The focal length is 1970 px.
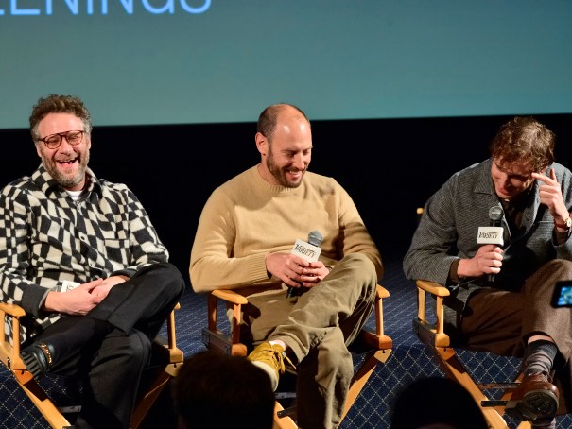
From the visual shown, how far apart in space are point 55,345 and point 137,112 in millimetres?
4273

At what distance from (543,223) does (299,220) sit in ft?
2.93

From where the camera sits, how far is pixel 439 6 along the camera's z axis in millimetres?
10765

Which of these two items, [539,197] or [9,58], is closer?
[539,197]

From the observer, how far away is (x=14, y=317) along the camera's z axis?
6309 millimetres

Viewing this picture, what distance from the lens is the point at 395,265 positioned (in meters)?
11.1

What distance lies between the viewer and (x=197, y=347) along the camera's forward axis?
7.82 m

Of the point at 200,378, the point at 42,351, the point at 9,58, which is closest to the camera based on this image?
the point at 200,378

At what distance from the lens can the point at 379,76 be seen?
10826 mm

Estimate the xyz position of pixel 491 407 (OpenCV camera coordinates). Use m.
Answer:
(0.73, 0.69, 7.01)

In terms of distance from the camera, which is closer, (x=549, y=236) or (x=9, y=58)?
(x=549, y=236)

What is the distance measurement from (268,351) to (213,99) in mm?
4537

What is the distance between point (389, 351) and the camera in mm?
6952

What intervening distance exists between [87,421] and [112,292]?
1.62 feet

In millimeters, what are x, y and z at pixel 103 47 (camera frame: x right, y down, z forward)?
(-934, -854, 10064)

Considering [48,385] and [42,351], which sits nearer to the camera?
[42,351]

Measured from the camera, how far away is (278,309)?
6.93m

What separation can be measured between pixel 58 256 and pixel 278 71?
12.8ft

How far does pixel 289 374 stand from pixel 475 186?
0.99 meters

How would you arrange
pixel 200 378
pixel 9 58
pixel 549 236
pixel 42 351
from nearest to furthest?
pixel 200 378
pixel 42 351
pixel 549 236
pixel 9 58

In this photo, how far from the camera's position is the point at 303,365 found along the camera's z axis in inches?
254

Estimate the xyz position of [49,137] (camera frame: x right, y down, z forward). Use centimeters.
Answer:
(-84, -27, 695)

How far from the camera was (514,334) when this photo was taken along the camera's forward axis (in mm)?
6992
